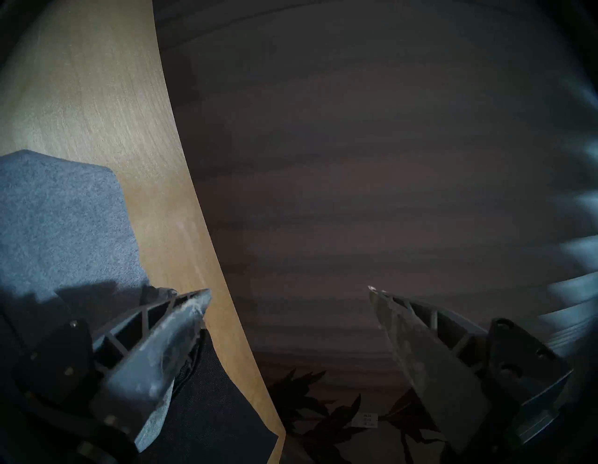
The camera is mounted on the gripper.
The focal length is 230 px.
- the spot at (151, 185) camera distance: 9 in
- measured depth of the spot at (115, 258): 6 in
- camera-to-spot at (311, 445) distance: 37 in
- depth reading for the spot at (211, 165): 32 in
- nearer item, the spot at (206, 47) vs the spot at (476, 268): the spot at (206, 47)
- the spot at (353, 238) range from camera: 33 in
